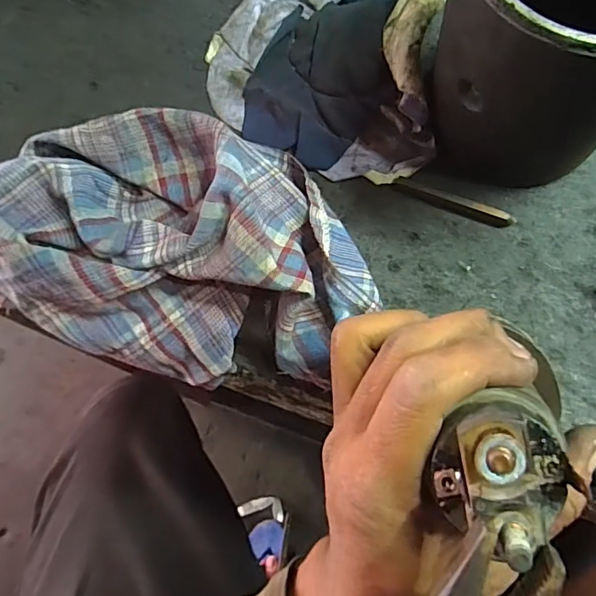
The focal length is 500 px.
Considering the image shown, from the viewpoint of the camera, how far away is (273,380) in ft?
0.955

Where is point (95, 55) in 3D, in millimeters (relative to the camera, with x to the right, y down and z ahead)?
(-130, -160, 325)

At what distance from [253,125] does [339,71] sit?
0.209 feet

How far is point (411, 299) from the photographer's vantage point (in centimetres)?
26.8

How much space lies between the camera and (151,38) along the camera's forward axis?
1.066ft

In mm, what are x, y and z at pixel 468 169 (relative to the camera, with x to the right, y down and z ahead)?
(101, -77, 272)

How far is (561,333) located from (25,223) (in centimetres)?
28.4

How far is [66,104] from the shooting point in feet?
1.055

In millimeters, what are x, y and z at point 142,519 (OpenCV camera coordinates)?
(-117, 167, 462)

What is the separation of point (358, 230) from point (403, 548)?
15.7cm

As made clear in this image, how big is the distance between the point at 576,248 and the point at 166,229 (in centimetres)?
22.6

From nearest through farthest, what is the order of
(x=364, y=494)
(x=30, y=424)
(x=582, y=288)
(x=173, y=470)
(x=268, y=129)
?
(x=364, y=494), (x=582, y=288), (x=268, y=129), (x=173, y=470), (x=30, y=424)

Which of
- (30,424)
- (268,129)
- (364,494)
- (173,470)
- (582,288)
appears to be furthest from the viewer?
(30,424)

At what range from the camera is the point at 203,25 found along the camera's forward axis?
32.2 cm

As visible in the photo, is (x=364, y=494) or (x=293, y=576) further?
(x=293, y=576)

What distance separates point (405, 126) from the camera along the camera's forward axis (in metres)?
0.282

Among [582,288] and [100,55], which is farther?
[100,55]

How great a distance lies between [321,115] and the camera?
292mm

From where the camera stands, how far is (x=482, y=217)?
0.900 ft

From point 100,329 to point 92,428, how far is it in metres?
0.283

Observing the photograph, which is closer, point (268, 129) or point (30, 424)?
point (268, 129)

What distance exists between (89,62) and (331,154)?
0.170 metres

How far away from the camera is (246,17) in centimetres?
31.5
